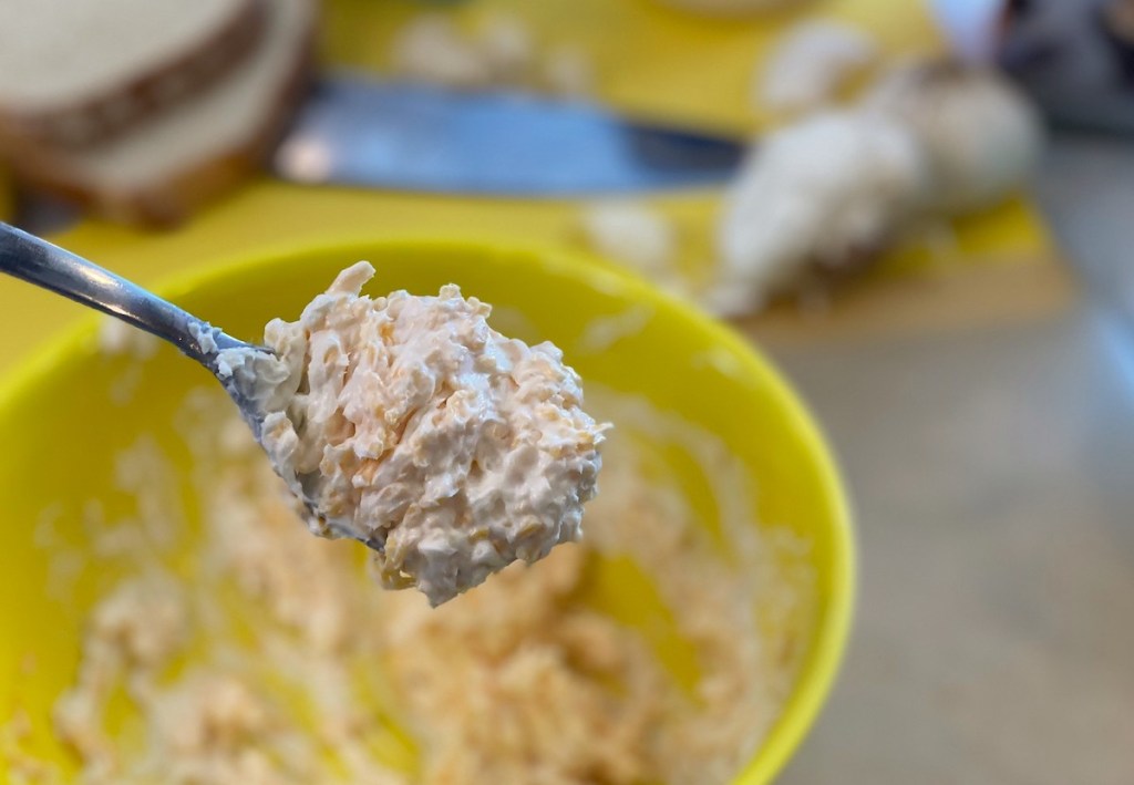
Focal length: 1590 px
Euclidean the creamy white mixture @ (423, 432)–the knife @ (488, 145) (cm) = 18.9
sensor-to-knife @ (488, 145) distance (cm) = 46.1
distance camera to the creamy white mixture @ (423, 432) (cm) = 28.9
